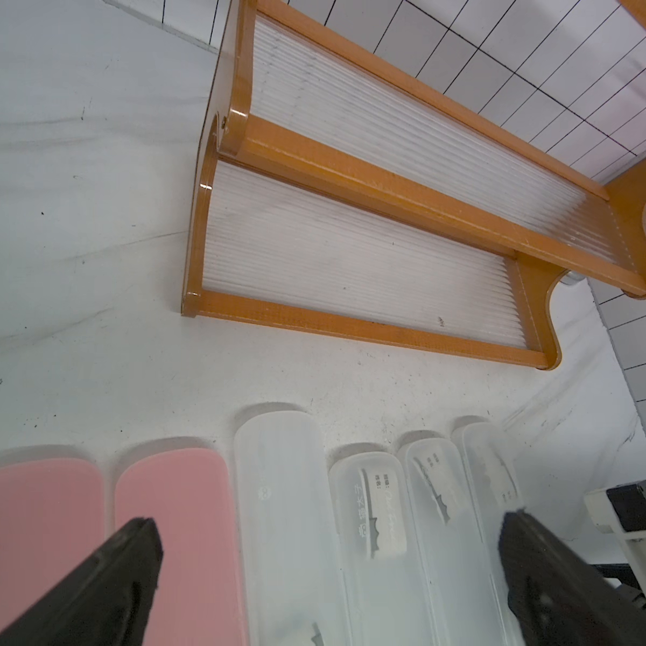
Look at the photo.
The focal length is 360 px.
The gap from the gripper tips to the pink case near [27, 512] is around 215 millimeters.
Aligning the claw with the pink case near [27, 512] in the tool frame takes 172 millimeters to the left and 102 millimeters down.
